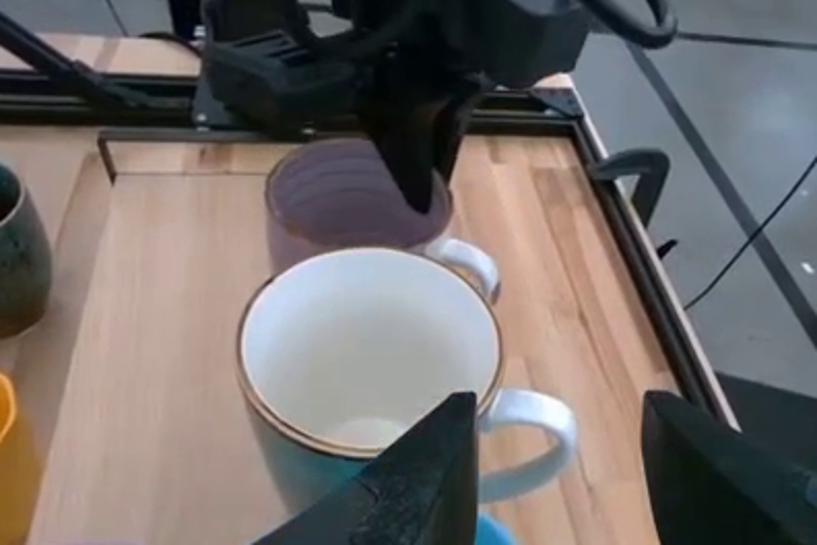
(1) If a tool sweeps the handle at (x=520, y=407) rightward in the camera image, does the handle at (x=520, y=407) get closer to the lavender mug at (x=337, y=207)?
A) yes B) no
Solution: B
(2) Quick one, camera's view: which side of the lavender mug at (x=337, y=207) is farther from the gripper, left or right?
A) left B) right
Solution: A
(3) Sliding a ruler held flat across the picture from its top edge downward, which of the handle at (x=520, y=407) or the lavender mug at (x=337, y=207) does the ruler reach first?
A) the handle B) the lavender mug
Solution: B
